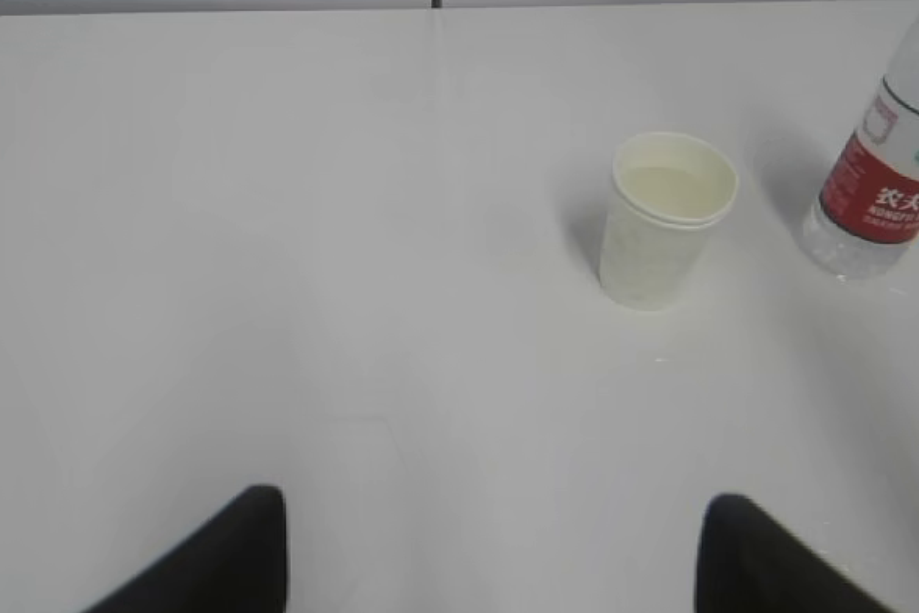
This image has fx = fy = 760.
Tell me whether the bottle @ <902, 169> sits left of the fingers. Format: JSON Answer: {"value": false}
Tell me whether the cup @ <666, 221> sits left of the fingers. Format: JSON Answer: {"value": false}
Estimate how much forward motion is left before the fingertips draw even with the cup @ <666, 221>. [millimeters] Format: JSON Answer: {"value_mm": 300}
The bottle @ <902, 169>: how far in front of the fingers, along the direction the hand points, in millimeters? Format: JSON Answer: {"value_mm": 330}
